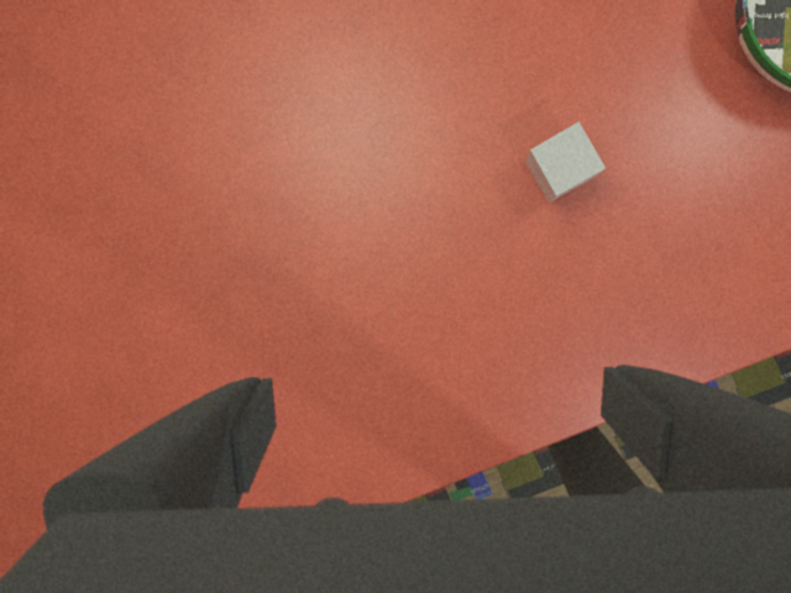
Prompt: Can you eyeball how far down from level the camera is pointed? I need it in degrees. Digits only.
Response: 81

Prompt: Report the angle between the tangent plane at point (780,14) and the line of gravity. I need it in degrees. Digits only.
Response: 90

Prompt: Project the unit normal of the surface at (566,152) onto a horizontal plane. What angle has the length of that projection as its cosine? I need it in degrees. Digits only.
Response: 90

